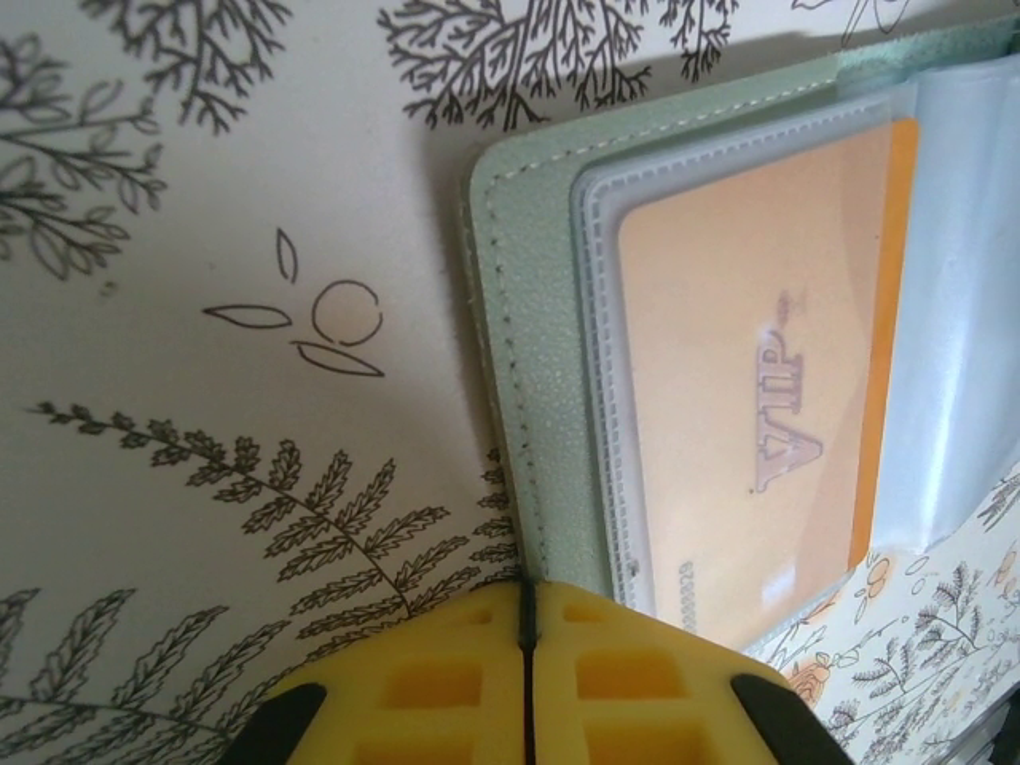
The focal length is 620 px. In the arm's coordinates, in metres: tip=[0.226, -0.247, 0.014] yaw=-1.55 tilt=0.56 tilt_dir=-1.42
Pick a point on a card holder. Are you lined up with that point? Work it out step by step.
Card holder: pixel (550, 195)
Spot straight below the gripper: (521, 603)
Gap right in the picture ≈ -0.001 m
Gap up in the picture ≈ 0.060 m
Picture right, in the arm's axes = (cos(yaw), sin(yaw)) = (cos(-1.55), sin(-1.55)) = (0.021, -1.000)
Picture up, in the arm's axes = (-sin(yaw), cos(yaw)) = (1.000, 0.021)
Move = gap right · picture right + gap up · picture up = -0.001 · (0.021, -1.000) + 0.060 · (1.000, 0.021) = (0.060, 0.002) m
Target = tip + move = (0.226, -0.247) + (0.060, 0.002) = (0.286, -0.245) m
Length of the move = √(0.060² + 0.002²) = 0.060 m
Lined up (within 0.02 m)? 0.060 ≥ 0.02, so no
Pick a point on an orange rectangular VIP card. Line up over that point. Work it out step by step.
Orange rectangular VIP card: pixel (759, 271)
Spot straight below the gripper: (521, 603)
Gap right in the picture ≈ 0.030 m
Gap up in the picture ≈ 0.049 m
Picture right, in the arm's axes = (cos(yaw), sin(yaw)) = (cos(-1.55), sin(-1.55)) = (0.021, -1.000)
Picture up, in the arm's axes = (-sin(yaw), cos(yaw)) = (1.000, 0.021)
Move = gap right · picture right + gap up · picture up = 0.030 · (0.021, -1.000) + 0.049 · (1.000, 0.021) = (0.050, -0.029) m
Target = tip + move = (0.226, -0.247) + (0.050, -0.029) = (0.276, -0.276) m
Length of the move = √(0.050² + (-0.029)²) = 0.058 m
Lined up to begin with (within 0.02 m)? 0.058 ≥ 0.02, so no
